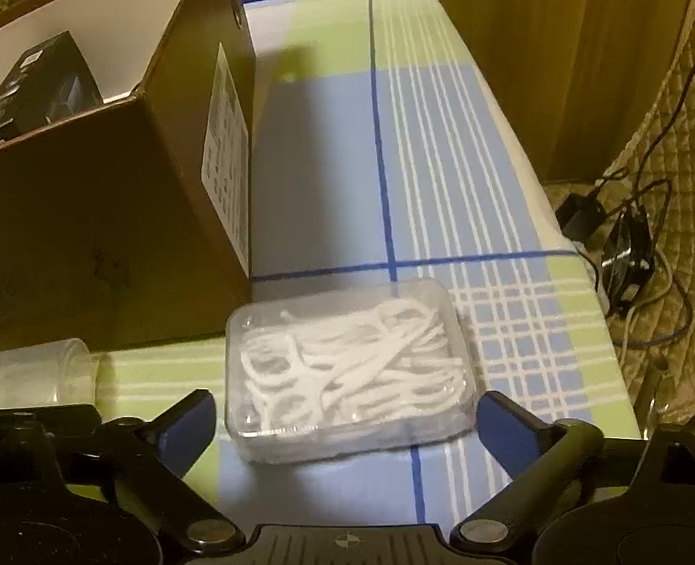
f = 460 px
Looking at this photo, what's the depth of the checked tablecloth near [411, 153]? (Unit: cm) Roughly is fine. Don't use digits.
twenty-five centimetres

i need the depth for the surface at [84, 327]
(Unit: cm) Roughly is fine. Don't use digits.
eighteen centimetres

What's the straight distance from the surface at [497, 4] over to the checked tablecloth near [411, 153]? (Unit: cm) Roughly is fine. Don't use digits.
forty-three centimetres

